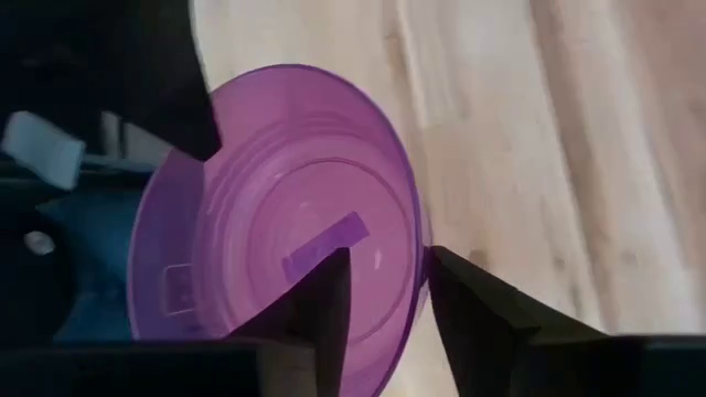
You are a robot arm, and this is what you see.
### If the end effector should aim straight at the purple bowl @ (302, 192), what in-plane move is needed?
left 3.4 cm and up 0.8 cm

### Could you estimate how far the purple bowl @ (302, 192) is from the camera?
around 14.3 cm

